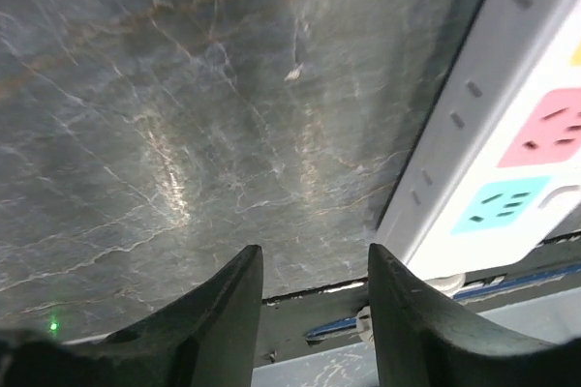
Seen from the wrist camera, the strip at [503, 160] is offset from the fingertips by 6.5 centimeters to the right.
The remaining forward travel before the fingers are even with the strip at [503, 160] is 2.0 centimeters.
